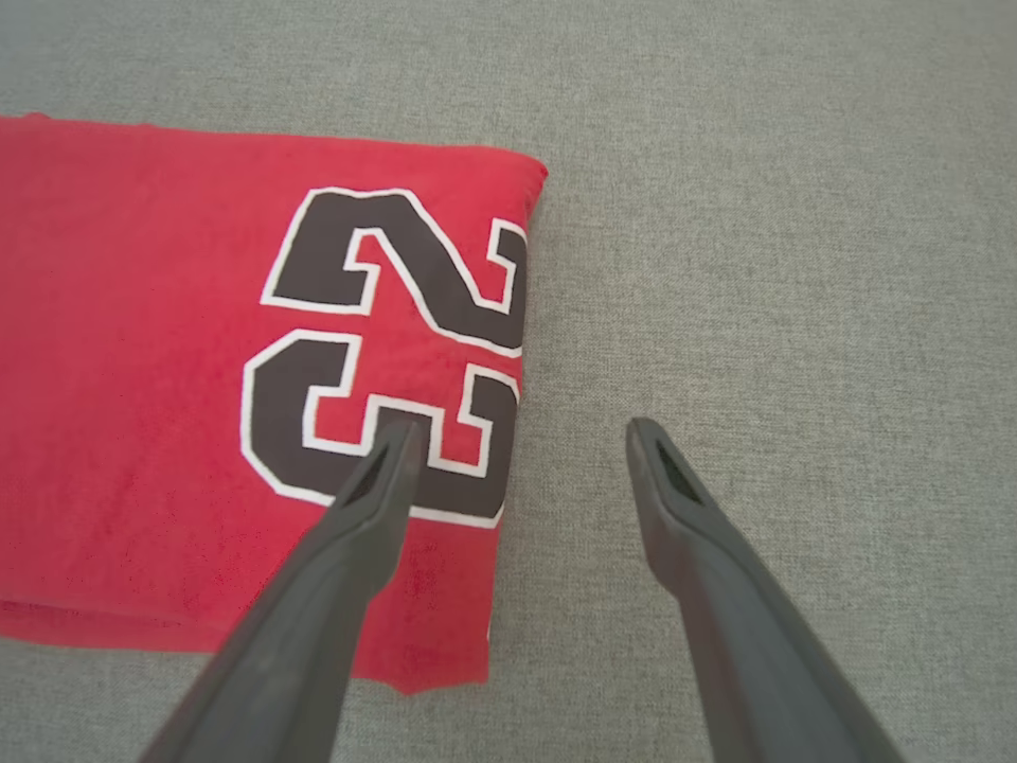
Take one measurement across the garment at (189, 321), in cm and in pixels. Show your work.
Physical span ≈ 15.6 cm
Endpoints: (158, 650), (207, 134)
Span in the image = √((207 − 158)² + (650 − 134)²) = 518 px
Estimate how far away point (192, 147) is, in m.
0.158
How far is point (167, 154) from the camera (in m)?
0.157
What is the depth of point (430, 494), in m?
0.132
